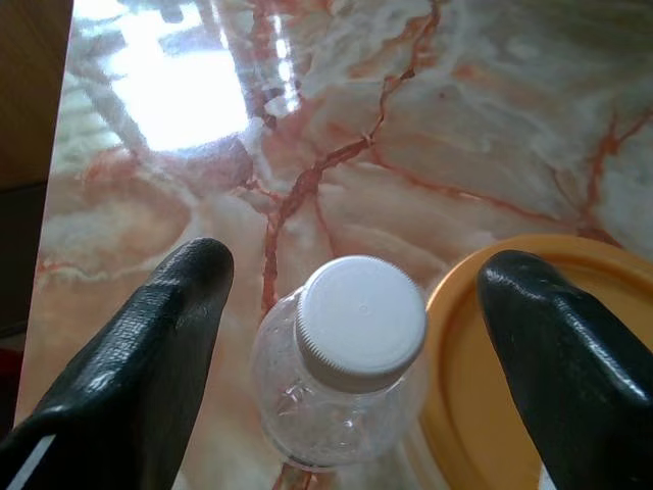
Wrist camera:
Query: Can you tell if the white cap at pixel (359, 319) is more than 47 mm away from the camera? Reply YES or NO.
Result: YES
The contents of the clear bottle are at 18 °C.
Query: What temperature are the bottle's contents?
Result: The bottle's contents are at 18 °C.
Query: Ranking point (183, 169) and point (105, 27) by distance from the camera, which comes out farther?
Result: point (105, 27)
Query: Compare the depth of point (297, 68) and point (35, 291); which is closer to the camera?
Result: point (35, 291)
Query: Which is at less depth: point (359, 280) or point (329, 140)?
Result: point (359, 280)
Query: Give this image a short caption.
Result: Capped bottle between gripper fingers
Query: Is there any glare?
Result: Yes, bright glare at the upper left
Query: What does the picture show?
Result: A clear bottle with a white cap stands on a glossy marble-patterned surface between two black gripper fingers, beside a round orange object.
